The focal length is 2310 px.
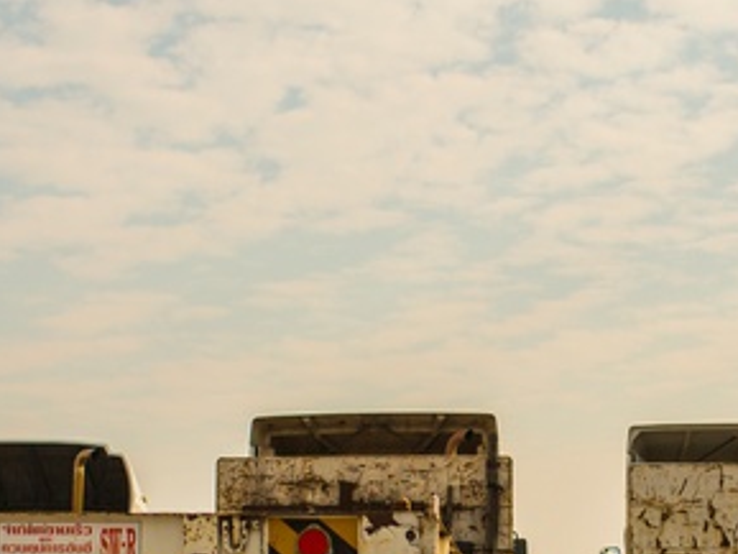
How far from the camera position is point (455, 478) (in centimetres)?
1667

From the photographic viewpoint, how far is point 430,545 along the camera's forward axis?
29.2ft

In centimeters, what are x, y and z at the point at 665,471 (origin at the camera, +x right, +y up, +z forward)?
(238, -156, 1849)

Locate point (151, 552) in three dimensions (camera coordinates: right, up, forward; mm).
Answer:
(-835, -1065, 8970)

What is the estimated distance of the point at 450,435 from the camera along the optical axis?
17549 mm

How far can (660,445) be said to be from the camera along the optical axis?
63.5ft

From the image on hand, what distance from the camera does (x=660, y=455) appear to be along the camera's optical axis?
19.4 metres

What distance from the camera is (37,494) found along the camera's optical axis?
33.8ft

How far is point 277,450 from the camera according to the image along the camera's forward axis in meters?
17.8

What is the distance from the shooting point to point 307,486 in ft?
54.0

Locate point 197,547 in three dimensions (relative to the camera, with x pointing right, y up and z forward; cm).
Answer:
(-66, -104, 892)

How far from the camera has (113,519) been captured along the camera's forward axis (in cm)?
901
